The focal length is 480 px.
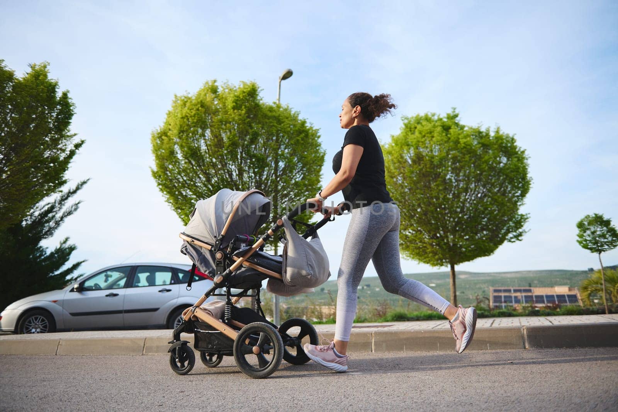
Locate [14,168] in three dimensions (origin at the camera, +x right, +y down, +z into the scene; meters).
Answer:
(-7.69, -0.97, 12.53)

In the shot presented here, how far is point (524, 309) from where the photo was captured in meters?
13.6

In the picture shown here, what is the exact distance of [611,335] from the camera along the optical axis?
533cm

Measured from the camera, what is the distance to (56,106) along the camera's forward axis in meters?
14.1

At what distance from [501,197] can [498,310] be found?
15.7 feet

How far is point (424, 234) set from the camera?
56.3ft

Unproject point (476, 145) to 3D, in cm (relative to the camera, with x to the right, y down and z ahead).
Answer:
(598, -217, 1719)

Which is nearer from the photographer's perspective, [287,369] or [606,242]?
[287,369]

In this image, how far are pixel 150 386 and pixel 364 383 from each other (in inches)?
69.7

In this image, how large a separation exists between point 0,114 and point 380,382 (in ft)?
41.6

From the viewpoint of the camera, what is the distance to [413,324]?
9211mm

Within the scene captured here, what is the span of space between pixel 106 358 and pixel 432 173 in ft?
43.4

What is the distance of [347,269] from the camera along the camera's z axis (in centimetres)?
422

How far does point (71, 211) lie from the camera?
16.6 metres

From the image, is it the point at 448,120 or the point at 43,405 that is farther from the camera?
the point at 448,120

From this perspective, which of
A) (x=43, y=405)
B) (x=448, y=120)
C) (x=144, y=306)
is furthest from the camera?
(x=448, y=120)

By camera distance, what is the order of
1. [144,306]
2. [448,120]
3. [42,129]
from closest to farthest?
1. [144,306]
2. [42,129]
3. [448,120]

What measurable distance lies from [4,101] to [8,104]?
0.12m

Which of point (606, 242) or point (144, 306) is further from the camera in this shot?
point (606, 242)

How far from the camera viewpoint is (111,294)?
391 inches

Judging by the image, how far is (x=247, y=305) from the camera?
14.1m

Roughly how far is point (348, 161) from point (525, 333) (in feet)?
10.3

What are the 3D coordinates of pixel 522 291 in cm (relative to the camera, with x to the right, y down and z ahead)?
(1581, 636, 3566)
